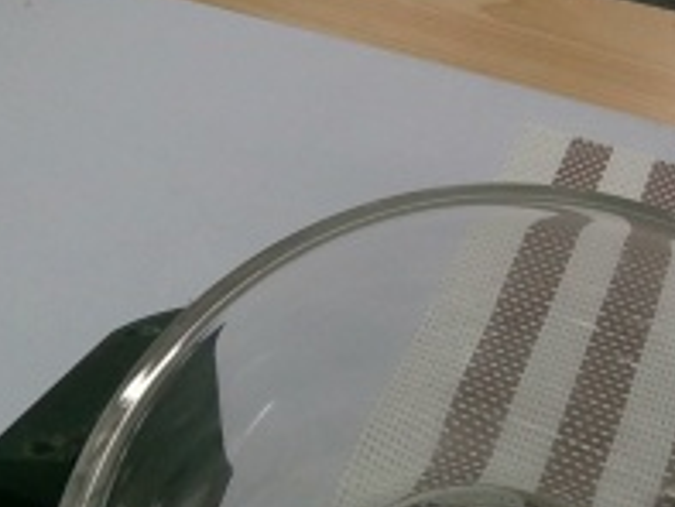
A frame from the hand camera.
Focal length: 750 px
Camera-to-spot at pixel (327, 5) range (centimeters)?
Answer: 28.6
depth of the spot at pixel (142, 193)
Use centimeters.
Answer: 20.3
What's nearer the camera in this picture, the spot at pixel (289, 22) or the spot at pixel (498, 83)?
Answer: spot at pixel (498, 83)
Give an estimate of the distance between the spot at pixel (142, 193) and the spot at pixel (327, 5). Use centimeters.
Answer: 12.2
